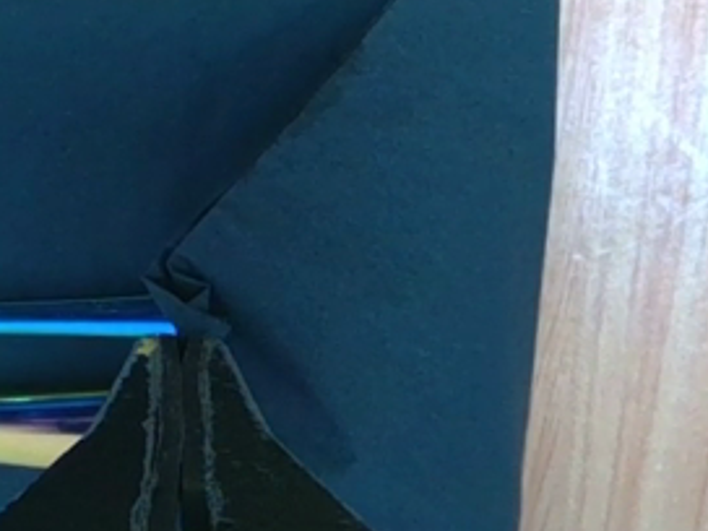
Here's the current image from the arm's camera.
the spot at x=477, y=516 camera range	7.4 inches
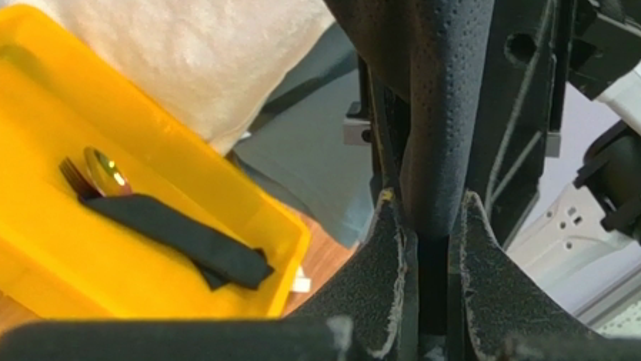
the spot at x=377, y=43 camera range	4.3 inches
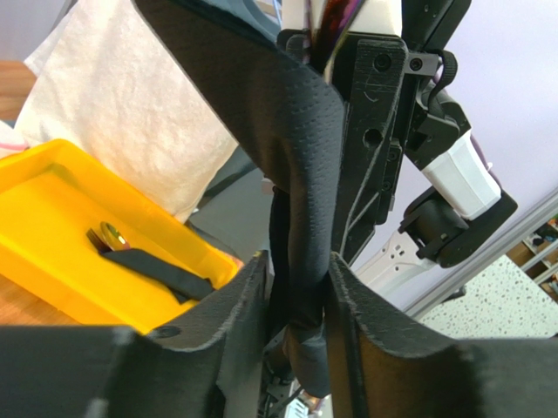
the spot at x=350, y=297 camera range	3.7 inches
